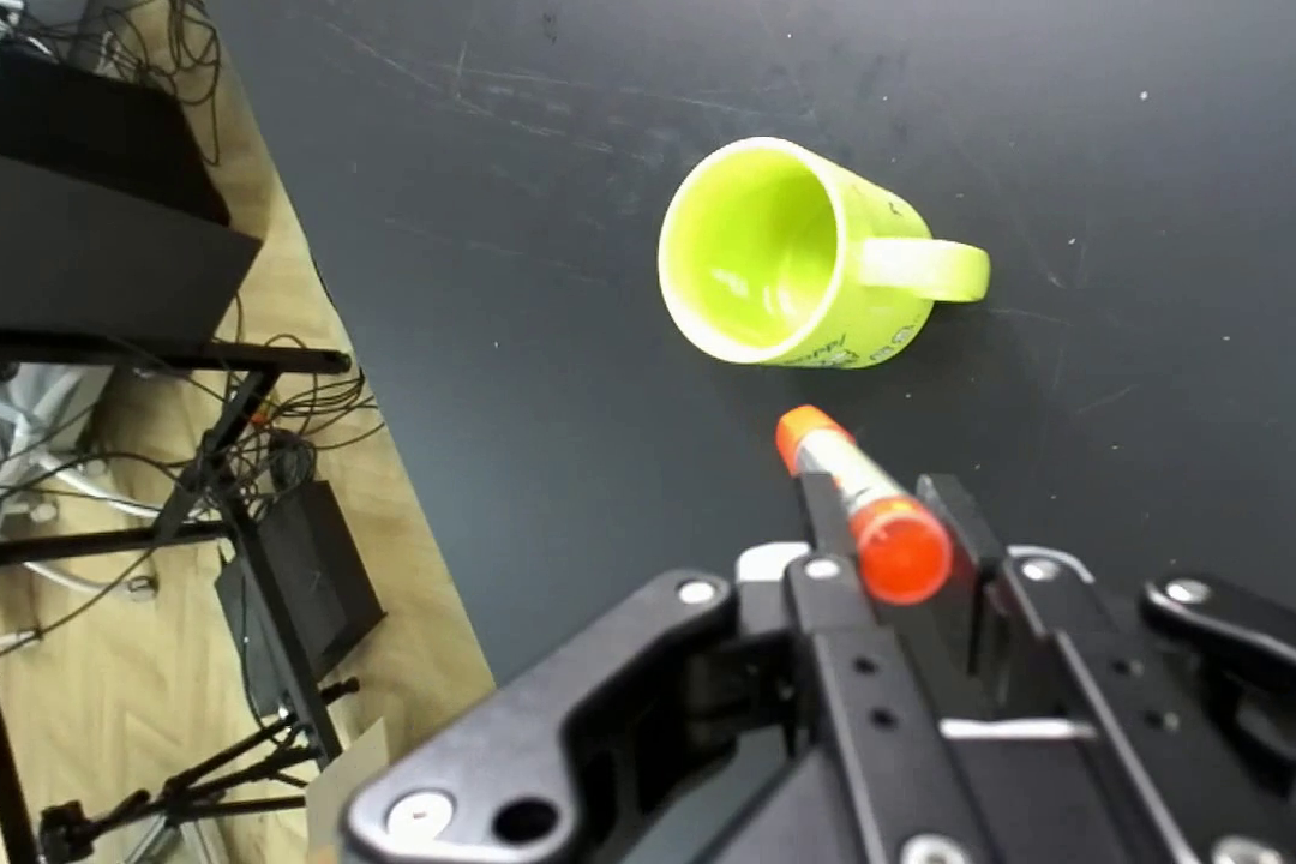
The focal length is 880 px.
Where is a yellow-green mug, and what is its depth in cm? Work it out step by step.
Position in the image: (883, 315)
Edge pixels: (668, 207), (919, 333)
Span in the image = sqrt((919 - 668)^2 + (333 - 207)^2) = 281 px
Real span ≈ 12.4 cm
Distance from the camera = focal length * real span / span in the image = 880 * 12.4 / 281 = 38.8 cm
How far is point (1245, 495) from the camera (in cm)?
33.4
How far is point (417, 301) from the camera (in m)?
0.611
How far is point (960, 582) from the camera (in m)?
0.146
